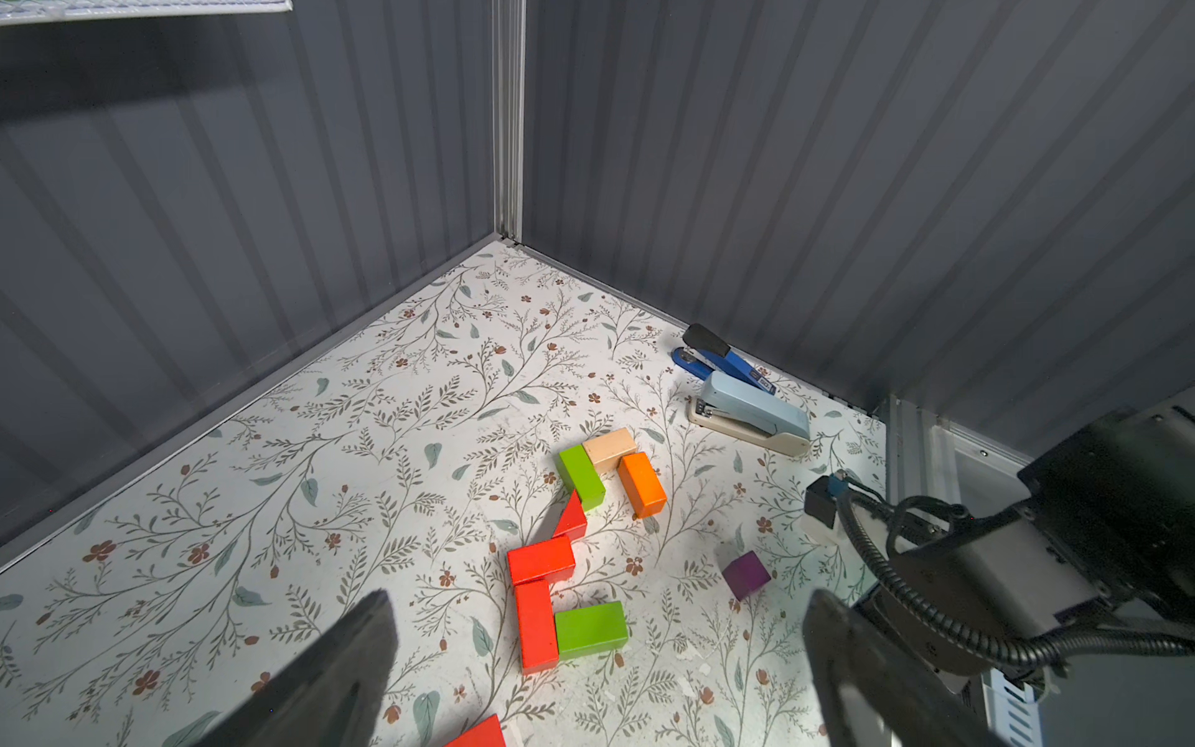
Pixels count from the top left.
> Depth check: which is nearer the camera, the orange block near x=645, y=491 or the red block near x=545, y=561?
The red block
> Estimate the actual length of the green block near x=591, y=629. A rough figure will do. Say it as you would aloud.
Six centimetres
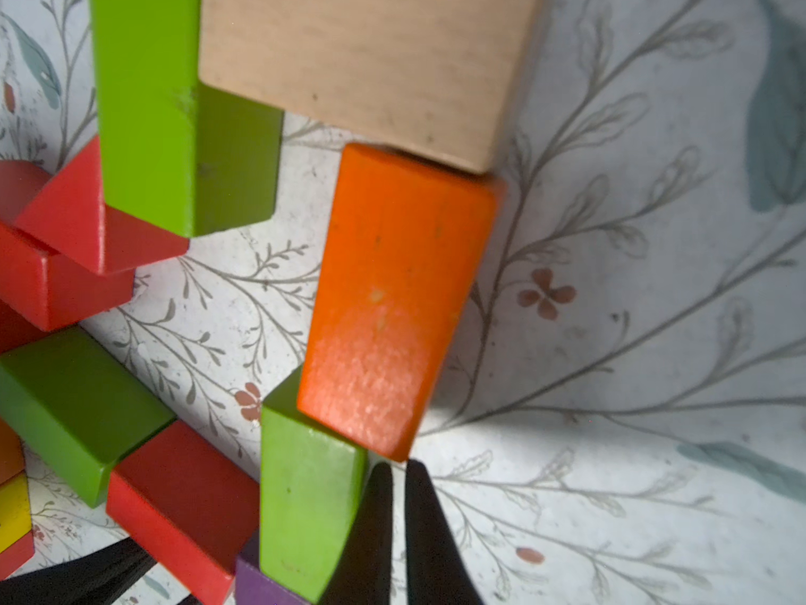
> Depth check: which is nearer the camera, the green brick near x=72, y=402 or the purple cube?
The purple cube
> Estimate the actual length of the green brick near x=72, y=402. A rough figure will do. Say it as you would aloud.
Six centimetres
